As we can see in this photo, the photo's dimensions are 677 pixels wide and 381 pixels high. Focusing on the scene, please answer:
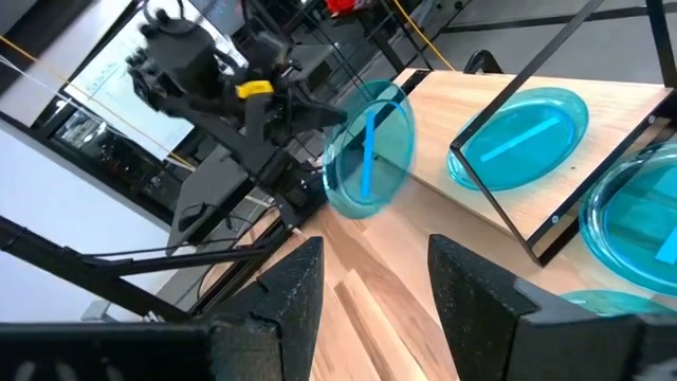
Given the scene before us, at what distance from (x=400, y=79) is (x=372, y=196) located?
1.677 feet

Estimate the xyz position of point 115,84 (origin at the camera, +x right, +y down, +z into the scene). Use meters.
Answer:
(-1.861, -0.876, 2.767)

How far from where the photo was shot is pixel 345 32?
11.224 feet

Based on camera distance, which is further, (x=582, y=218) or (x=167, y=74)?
(x=167, y=74)

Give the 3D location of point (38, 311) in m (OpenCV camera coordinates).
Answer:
(-2.485, 0.973, 2.762)

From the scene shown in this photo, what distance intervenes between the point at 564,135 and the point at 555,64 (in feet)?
6.191

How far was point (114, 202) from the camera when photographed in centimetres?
317.6

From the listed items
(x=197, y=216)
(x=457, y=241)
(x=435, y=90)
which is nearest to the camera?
(x=457, y=241)

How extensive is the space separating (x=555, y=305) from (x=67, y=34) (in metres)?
3.597

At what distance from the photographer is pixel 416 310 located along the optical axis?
1.333 ft

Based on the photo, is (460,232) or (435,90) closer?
(460,232)

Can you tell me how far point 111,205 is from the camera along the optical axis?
124.32 inches

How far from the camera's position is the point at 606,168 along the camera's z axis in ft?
1.059

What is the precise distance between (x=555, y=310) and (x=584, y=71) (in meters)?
2.103

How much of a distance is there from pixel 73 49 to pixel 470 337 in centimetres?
358.1

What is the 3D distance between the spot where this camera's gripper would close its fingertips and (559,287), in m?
0.293

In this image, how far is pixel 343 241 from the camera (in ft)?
1.928

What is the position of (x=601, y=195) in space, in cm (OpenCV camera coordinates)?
(25.6, 0.3, 34.0)

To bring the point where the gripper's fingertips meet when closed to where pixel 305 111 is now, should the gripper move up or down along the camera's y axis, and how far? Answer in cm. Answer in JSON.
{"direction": "up", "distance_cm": 11.8}

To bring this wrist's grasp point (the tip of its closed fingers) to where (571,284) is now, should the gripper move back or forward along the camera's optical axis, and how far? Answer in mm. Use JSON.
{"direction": "forward", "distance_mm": 204}

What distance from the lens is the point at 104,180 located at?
316.0 cm

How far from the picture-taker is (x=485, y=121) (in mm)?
254

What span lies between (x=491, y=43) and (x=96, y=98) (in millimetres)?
3113

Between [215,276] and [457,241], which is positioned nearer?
[457,241]

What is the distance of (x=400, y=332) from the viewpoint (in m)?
0.401

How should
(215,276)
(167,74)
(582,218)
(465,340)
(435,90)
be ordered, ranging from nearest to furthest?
1. (465,340)
2. (582,218)
3. (167,74)
4. (435,90)
5. (215,276)

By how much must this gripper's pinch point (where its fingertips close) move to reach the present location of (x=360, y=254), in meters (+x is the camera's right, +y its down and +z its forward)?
(0.014, 0.079, 0.429)
